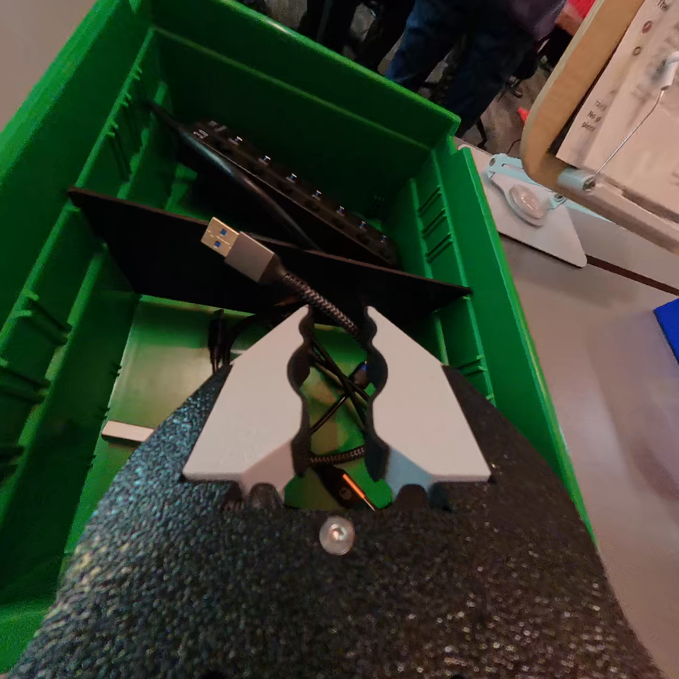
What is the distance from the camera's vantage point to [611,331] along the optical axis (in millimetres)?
386

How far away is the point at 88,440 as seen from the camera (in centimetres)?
13.6

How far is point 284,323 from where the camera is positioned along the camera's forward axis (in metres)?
0.118

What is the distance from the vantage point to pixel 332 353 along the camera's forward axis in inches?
8.48

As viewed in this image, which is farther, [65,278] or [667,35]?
[667,35]

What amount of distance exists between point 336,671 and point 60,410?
0.137 m

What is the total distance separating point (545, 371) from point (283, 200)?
30.6 centimetres

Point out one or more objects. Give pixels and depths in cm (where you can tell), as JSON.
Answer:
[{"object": "green bin", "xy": [330, 84], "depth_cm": 19.4}, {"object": "long black hub", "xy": [294, 198], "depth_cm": 20.1}, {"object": "braided USB cable", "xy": [312, 294]}]

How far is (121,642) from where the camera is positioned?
0.039 m

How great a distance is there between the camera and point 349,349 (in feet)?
0.728

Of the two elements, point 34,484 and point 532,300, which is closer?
point 34,484

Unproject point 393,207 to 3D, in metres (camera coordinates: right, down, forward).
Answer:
(0.052, -0.126, 0.273)

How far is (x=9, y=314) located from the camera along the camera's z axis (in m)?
0.090

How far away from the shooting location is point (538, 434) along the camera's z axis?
0.430 ft

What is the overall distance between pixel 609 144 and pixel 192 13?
1.068 ft

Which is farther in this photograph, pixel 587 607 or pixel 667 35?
pixel 667 35

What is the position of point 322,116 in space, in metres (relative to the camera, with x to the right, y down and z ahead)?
(-0.013, -0.164, 0.210)

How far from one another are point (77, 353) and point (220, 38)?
0.648ft
